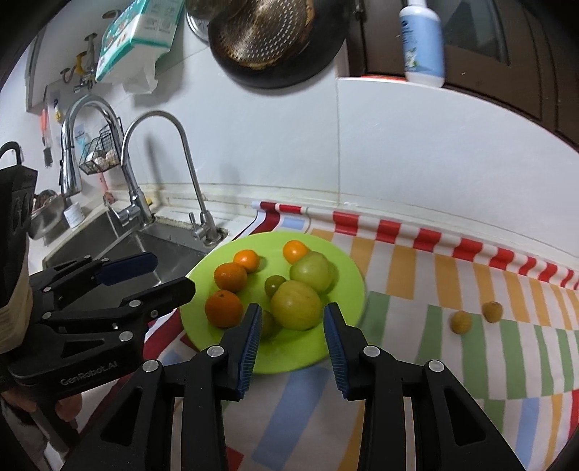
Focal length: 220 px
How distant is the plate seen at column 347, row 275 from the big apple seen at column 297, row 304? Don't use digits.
Nine centimetres
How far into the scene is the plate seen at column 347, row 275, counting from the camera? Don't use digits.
Twenty-seven centimetres
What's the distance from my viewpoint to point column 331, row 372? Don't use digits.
Nineteen centimetres
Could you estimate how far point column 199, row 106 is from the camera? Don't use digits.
Thirty-five centimetres
